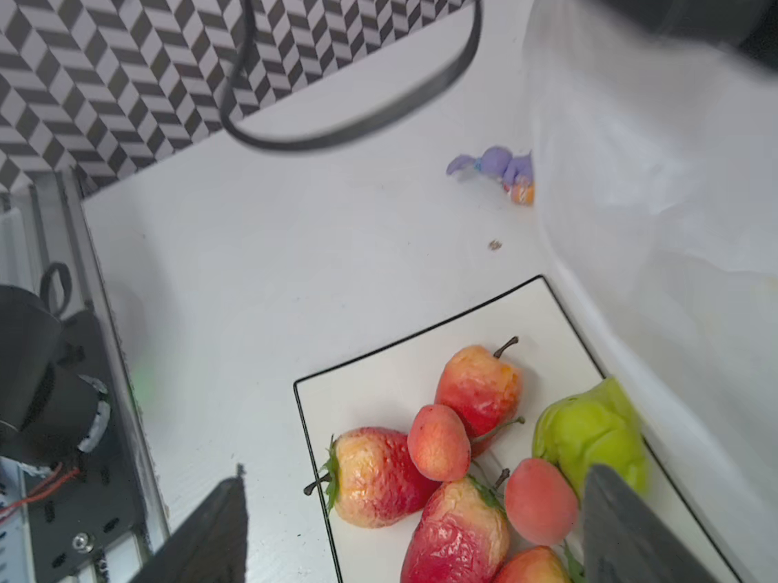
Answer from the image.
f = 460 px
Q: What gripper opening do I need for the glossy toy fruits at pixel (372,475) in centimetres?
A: 5.6
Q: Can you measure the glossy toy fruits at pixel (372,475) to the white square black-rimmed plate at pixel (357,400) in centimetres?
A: 7.8
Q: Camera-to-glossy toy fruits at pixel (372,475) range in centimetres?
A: 27.6
